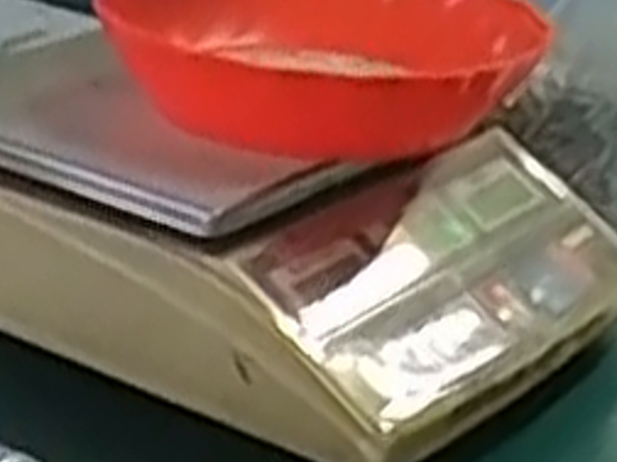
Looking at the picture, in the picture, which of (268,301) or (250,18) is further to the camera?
(250,18)

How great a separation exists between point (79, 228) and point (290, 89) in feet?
0.361

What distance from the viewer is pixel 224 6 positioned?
0.919 m

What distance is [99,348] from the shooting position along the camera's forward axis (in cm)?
75.5

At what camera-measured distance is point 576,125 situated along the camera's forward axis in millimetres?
933

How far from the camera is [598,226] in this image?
88.1 centimetres

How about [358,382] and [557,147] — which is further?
[557,147]

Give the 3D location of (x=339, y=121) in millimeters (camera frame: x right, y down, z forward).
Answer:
(13, -48, 755)

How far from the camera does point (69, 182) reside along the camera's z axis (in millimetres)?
740

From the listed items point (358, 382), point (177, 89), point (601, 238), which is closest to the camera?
point (358, 382)

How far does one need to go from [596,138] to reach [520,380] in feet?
0.702

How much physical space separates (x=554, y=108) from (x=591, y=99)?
20 mm

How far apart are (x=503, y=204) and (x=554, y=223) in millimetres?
27

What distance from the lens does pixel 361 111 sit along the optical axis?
29.44 inches

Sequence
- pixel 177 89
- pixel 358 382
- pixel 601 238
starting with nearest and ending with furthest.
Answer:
pixel 358 382, pixel 177 89, pixel 601 238

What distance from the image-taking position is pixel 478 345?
770 millimetres

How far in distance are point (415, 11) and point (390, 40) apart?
19 millimetres

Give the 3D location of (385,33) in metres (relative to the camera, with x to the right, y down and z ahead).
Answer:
(0.038, -0.100, 0.880)

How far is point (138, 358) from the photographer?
0.743 metres

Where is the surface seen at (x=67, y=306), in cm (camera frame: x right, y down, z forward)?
(-10.7, 3.4, 75.6)

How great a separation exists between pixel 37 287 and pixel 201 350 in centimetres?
9.1

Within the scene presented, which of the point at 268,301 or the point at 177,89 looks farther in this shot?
the point at 177,89

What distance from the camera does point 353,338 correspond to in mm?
721
